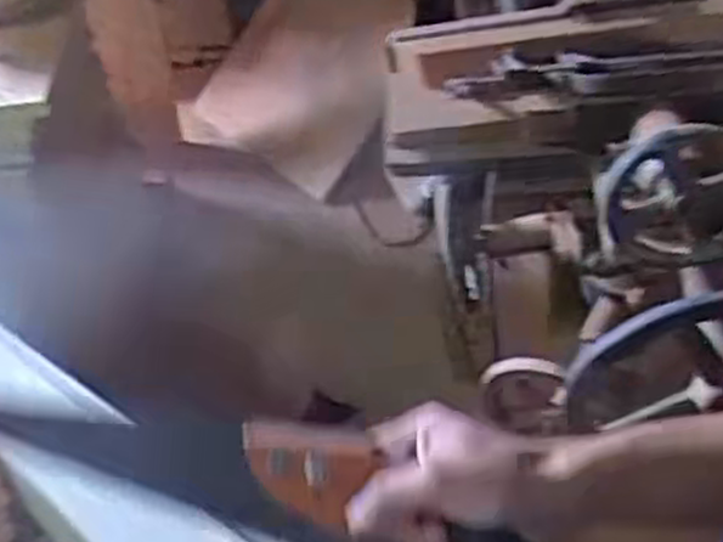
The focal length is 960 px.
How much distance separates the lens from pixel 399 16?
2.292 meters

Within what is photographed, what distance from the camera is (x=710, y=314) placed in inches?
30.38

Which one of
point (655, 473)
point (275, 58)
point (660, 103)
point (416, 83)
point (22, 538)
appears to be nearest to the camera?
point (655, 473)

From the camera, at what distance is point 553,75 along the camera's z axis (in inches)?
38.12

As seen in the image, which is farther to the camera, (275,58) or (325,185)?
(275,58)

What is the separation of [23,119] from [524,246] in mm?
813

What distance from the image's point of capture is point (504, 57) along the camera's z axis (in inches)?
41.44

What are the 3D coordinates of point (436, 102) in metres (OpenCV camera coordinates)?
(0.082, -0.184, 1.051)

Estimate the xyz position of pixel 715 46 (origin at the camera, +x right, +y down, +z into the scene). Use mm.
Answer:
(370, -235, 999)

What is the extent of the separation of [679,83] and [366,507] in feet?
2.062

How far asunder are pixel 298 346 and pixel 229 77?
781 millimetres

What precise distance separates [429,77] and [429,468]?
2.186 feet

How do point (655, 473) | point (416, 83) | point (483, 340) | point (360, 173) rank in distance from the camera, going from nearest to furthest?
point (655, 473) < point (416, 83) < point (483, 340) < point (360, 173)

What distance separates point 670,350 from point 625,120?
0.254m

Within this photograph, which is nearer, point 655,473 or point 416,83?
point 655,473

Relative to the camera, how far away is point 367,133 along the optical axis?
1.968 m

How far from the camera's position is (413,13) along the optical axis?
2.308 m

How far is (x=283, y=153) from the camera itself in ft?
6.538

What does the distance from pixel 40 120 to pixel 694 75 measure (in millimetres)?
991

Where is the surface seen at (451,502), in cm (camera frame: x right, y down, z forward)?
(4.6, 11.8, 48.8)

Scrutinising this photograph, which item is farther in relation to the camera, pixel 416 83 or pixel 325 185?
pixel 325 185

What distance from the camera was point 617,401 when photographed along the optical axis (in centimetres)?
89.6

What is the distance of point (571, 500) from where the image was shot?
487 millimetres
